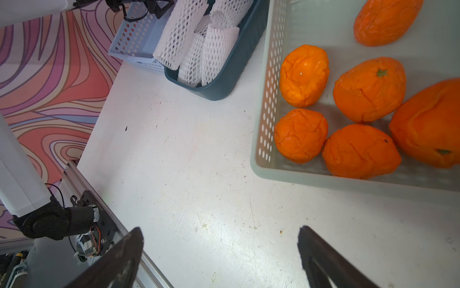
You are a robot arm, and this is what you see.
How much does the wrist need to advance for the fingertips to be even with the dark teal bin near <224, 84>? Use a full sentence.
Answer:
The remaining forward travel before the fingers are even with the dark teal bin near <224, 84> is 0.250 m.
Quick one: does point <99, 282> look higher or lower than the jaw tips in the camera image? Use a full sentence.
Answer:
In the camera image, point <99, 282> appears lower than the jaw tips.
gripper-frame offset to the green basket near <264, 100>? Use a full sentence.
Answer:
The hand-frame displacement from the fingertips to the green basket near <264, 100> is 0.053 m right, 0.042 m up and 0.149 m forward.
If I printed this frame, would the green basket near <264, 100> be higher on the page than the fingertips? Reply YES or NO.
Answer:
YES.
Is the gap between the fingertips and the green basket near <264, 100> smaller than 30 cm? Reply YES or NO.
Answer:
YES
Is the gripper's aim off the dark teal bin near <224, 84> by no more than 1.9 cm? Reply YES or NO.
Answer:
NO
